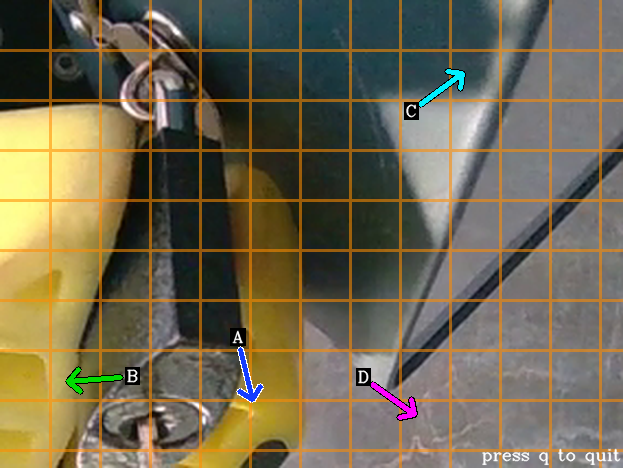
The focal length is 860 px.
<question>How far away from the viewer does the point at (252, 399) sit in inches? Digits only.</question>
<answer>4</answer>
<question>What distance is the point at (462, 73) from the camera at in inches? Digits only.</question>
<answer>3</answer>
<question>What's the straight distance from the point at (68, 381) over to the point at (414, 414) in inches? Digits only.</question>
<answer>8</answer>
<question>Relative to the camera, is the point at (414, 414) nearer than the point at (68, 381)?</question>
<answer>nope</answer>
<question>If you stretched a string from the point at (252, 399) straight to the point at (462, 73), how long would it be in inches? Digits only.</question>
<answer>2</answer>
